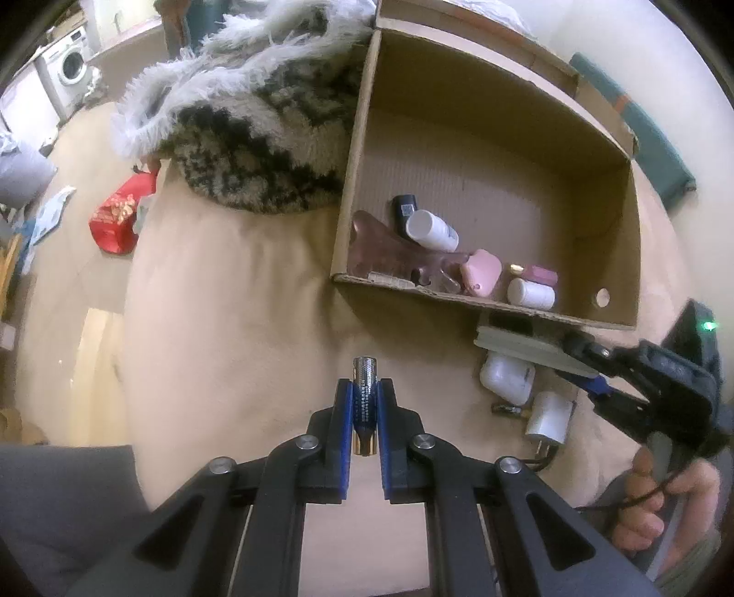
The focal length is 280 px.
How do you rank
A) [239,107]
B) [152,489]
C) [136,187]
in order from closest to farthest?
[152,489], [239,107], [136,187]

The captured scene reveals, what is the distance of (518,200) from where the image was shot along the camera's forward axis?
0.255m

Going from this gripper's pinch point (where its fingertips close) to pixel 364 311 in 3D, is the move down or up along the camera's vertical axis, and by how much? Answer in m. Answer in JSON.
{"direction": "up", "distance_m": 0.036}

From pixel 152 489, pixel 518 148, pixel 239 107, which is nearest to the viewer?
pixel 152 489

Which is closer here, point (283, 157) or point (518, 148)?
point (283, 157)

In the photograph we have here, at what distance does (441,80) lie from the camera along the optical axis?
0.167 meters

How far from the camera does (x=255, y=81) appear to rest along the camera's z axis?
17.1 centimetres

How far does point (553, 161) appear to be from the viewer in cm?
23.9

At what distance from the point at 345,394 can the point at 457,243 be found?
0.170m

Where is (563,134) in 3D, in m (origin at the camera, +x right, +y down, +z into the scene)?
(0.195, -0.174, 0.183)

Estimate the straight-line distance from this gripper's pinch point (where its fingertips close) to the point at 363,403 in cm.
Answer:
1.8

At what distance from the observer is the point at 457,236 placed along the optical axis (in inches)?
8.88

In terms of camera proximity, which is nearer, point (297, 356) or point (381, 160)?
point (297, 356)

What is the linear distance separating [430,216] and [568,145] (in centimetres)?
19.2

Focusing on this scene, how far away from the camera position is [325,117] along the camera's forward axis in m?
0.190

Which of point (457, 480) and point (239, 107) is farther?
point (239, 107)

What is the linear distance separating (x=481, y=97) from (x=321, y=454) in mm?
275

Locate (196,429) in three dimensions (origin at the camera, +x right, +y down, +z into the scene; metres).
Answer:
(-0.124, 0.086, 0.169)

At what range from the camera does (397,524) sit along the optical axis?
0.171m

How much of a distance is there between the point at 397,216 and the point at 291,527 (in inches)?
9.10

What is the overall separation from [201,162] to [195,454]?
0.819ft

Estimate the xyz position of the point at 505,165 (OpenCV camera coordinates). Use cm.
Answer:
(15.4, -16.0, 25.0)

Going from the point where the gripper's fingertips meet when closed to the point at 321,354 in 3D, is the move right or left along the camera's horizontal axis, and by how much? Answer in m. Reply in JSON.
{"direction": "left", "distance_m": 0.031}

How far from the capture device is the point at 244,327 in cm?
19.8

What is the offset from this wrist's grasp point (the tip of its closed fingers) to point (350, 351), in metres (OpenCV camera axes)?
(-0.010, -0.006, 0.077)

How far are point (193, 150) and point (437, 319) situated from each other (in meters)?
0.273

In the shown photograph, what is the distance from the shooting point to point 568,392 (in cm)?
23.4
